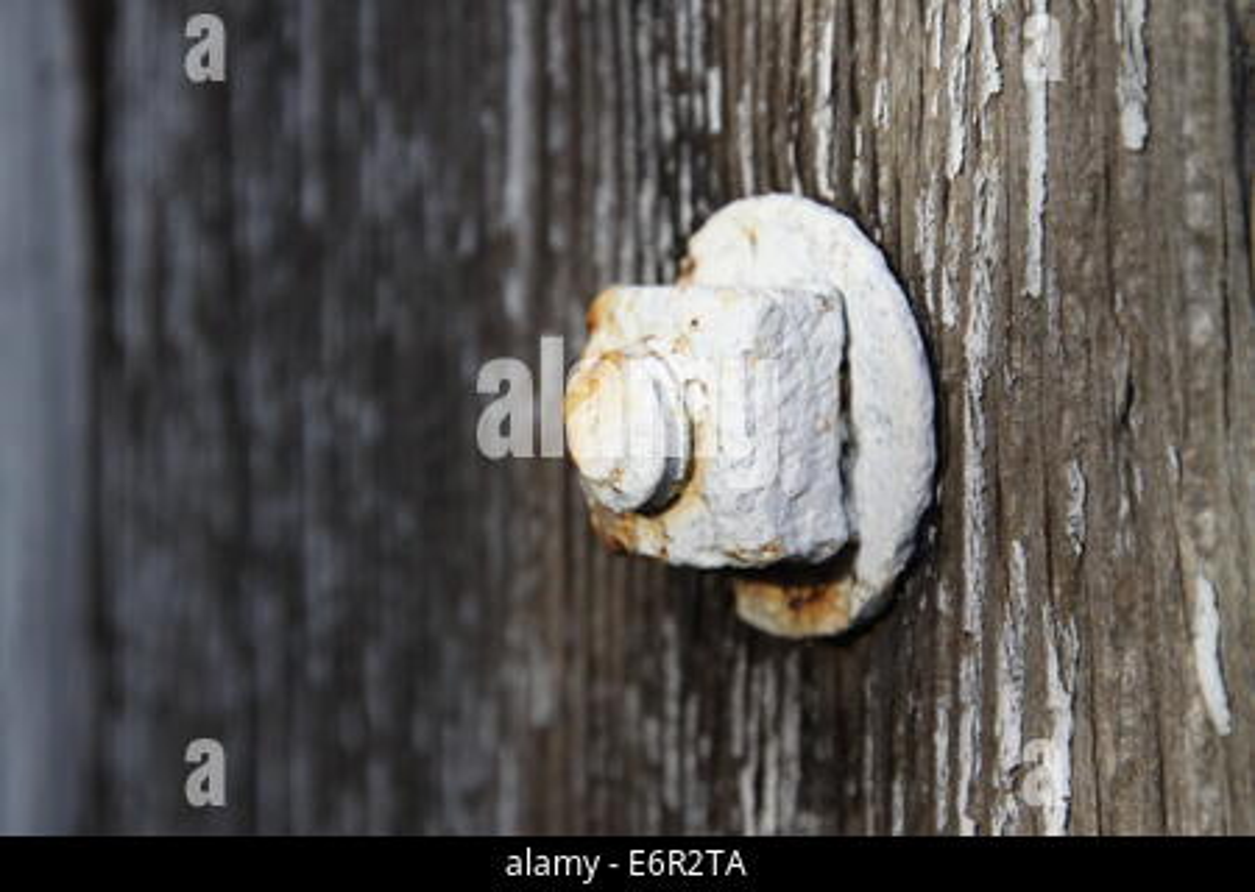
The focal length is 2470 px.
* **camera range to the bolt head:** 244 mm.
* **the bolt head - width:** 16 mm.
